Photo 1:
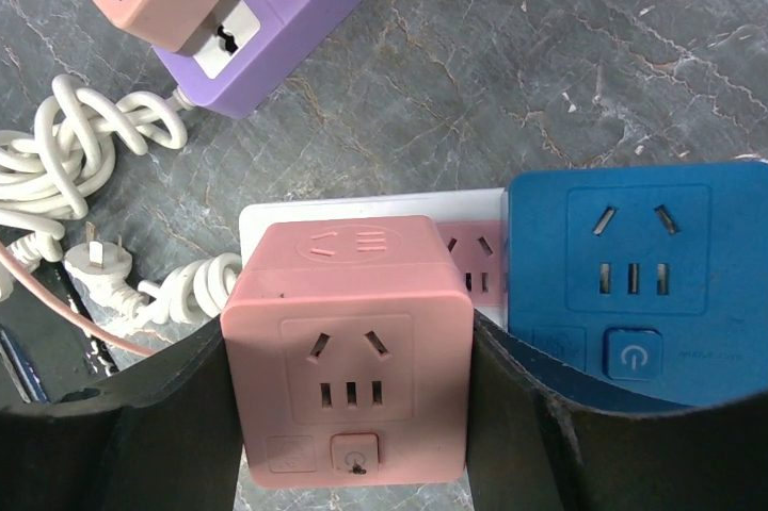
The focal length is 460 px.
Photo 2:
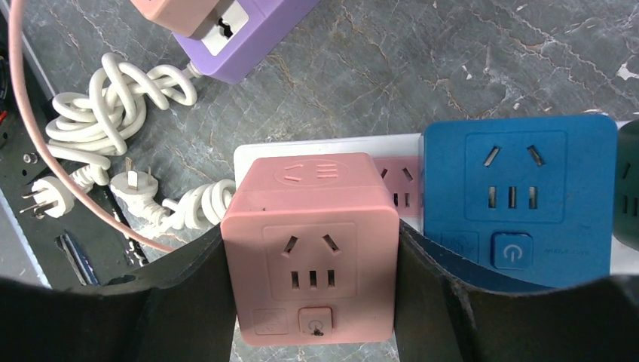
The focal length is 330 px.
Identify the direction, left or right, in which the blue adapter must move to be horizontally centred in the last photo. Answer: Left.
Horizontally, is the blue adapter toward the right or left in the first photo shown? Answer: Right.
